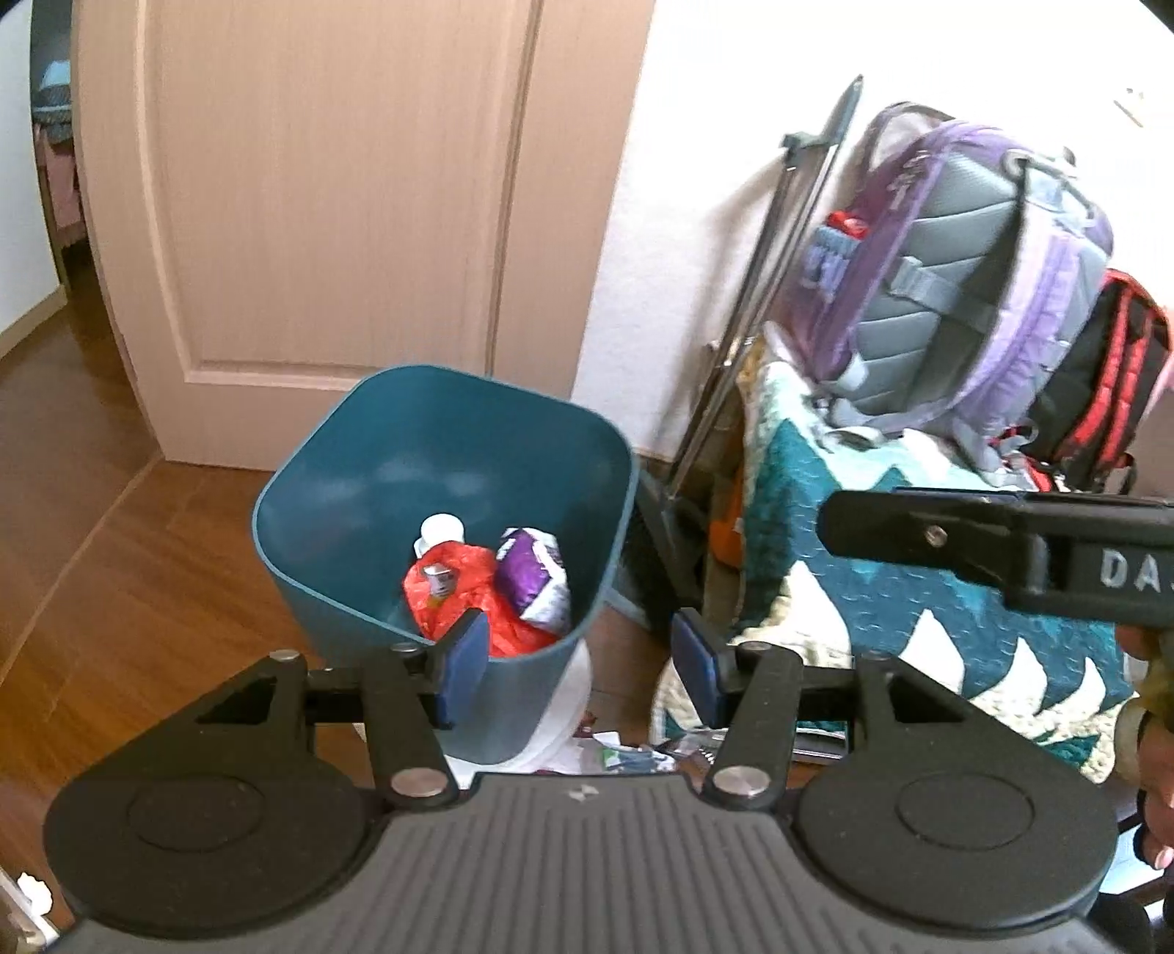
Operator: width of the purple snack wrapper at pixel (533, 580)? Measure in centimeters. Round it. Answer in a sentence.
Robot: The breadth of the purple snack wrapper at pixel (533, 580) is about 5 cm.
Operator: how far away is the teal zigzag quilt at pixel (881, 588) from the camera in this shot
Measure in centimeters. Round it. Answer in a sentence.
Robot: Along the camera's viewing axis, the teal zigzag quilt at pixel (881, 588) is 46 cm out.
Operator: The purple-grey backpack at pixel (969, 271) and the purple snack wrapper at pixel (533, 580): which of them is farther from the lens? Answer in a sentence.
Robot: Given the purple-grey backpack at pixel (969, 271) and the purple snack wrapper at pixel (533, 580), the farther one from the lens is the purple-grey backpack.
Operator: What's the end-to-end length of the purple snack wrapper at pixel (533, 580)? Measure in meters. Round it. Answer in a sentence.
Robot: The longest measurement of the purple snack wrapper at pixel (533, 580) is around 0.07 m.
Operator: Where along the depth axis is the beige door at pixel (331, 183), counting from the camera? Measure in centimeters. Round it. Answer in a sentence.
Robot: The beige door at pixel (331, 183) has a depth from the camera of 56 cm.
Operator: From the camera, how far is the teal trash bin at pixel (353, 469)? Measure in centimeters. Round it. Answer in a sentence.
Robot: From the viewpoint of this photo, the teal trash bin at pixel (353, 469) is 43 cm away.
